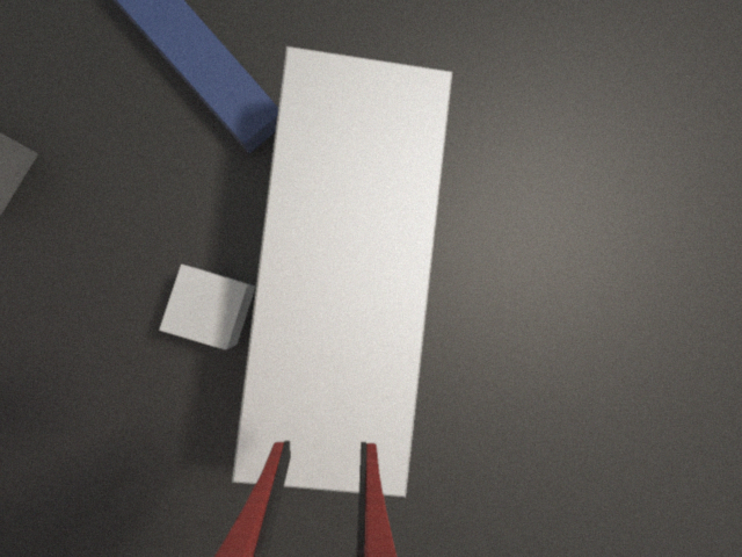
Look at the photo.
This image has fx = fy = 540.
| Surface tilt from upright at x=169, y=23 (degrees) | 90 deg |
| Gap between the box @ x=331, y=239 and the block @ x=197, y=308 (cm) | 1.0 cm |
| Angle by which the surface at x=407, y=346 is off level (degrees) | 0 deg |
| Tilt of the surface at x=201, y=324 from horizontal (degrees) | 0 deg |
